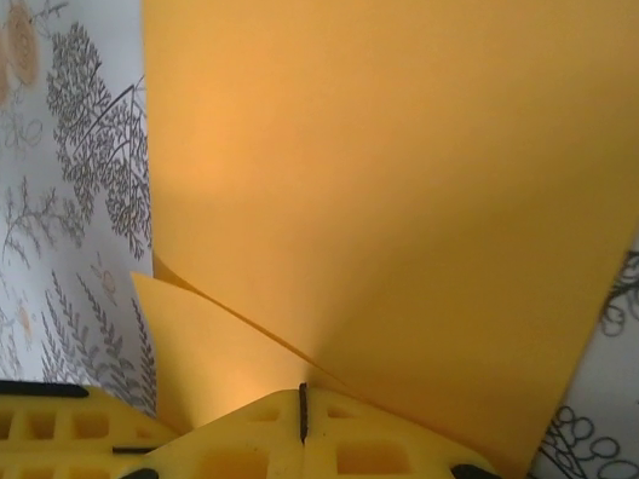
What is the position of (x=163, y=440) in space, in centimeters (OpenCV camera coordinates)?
(-4.4, 5.7, 13.1)

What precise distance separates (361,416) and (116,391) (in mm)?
125

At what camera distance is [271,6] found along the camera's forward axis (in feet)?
0.259

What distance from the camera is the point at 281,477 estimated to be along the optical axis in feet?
0.199

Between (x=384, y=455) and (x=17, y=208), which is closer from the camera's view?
(x=384, y=455)

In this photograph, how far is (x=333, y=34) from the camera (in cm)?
7.2

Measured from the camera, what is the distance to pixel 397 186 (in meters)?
0.071

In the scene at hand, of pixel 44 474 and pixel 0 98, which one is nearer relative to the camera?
pixel 44 474

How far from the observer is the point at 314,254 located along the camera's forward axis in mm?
85

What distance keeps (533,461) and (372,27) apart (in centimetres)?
6.5

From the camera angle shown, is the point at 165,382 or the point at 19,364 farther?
the point at 19,364

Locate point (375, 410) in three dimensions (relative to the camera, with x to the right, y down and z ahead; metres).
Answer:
(0.009, 0.029, 0.080)

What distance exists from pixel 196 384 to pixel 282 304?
4.7 centimetres

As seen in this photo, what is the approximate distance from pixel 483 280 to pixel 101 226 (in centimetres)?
12.3

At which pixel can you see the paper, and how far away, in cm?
(391, 160), 7.0 cm

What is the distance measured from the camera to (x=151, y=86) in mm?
109

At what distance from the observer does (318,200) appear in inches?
3.20

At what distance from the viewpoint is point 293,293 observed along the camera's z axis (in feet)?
0.297
